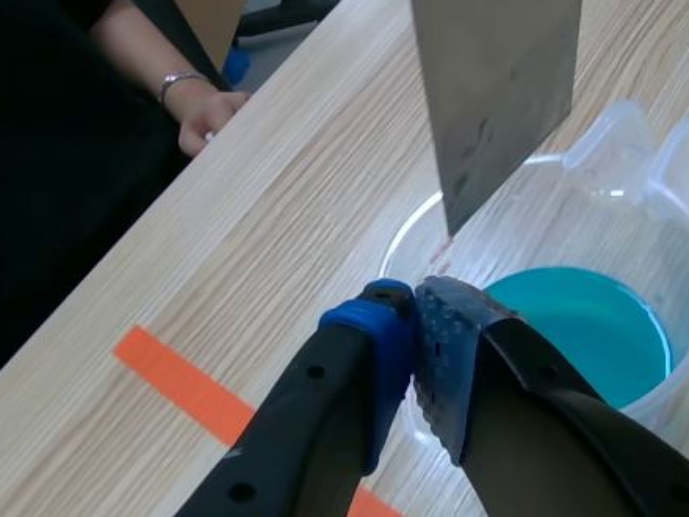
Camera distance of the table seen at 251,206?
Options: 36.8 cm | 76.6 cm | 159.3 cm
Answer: 36.8 cm
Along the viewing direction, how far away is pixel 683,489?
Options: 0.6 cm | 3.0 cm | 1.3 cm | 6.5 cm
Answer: 6.5 cm
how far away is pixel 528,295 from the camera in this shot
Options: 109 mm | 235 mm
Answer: 235 mm
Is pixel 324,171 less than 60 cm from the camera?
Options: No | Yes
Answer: Yes
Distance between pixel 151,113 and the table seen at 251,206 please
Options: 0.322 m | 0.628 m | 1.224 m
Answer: 0.322 m
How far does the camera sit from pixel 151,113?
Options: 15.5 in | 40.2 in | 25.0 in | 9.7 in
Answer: 25.0 in
